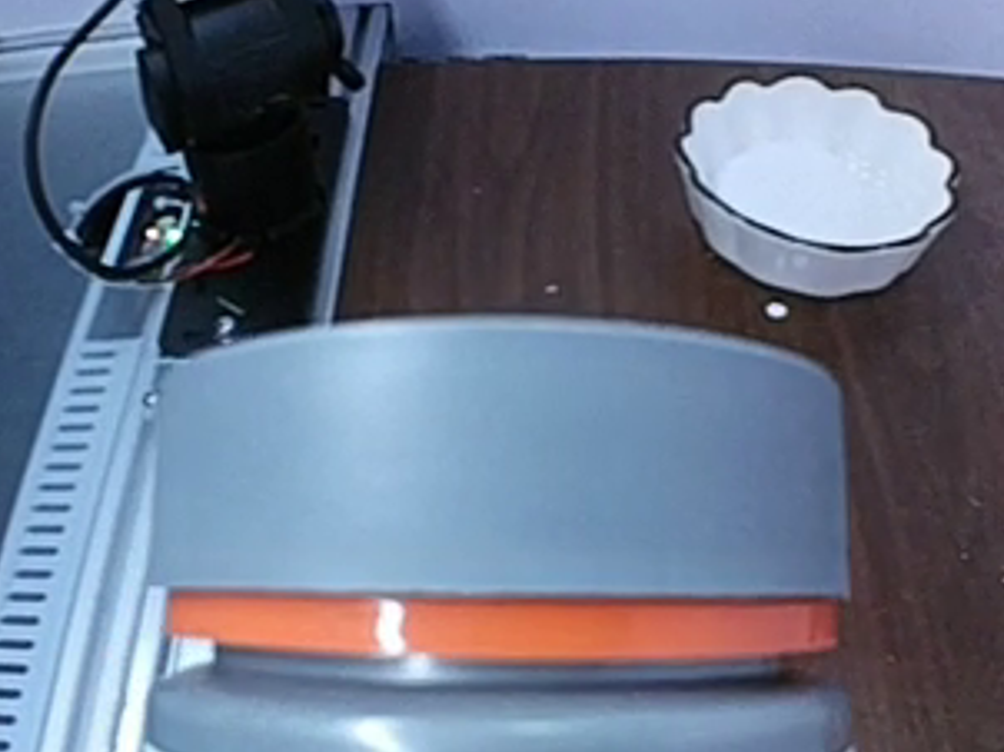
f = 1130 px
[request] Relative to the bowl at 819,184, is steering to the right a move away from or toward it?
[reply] Toward.
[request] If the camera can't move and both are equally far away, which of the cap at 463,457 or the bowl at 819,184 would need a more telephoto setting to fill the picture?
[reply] The cap.
